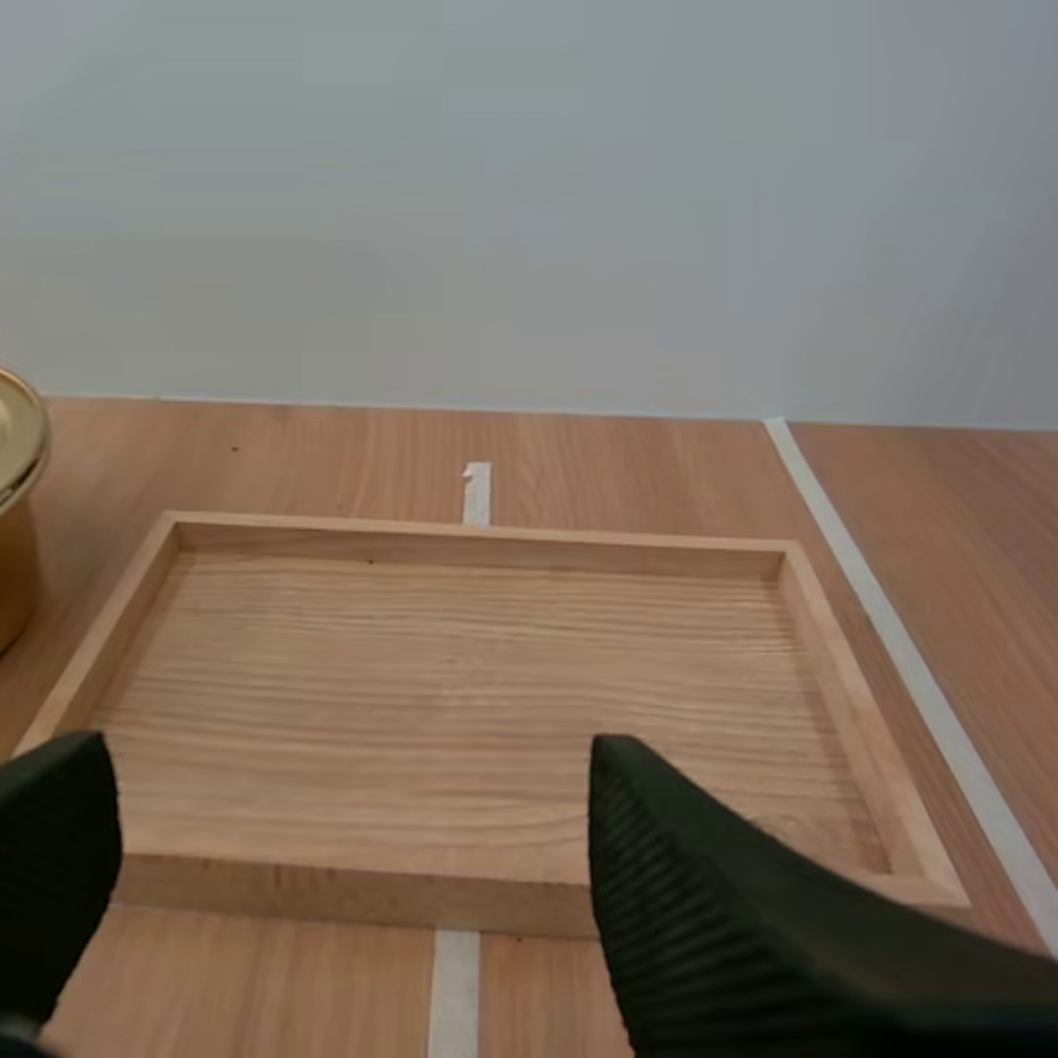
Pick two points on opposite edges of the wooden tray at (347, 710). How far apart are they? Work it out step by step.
Physical size ≈ 25.9 cm
Edge pixels: (42, 707), (896, 750)
Size in pixels = √((896 - 42)² + (750 - 707)²) = 855 px
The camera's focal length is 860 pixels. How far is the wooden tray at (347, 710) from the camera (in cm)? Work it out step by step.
Distance = focal length · physical size / size in pixels = 860 · 25.9 / 855 = 26.1 cm
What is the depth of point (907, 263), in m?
0.427
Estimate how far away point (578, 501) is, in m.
0.406
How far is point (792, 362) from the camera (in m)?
0.458
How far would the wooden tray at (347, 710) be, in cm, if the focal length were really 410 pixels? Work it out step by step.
Distance = focal length · physical size / size in pixels = 410 · 25.9 / 855 = 12.4 cm
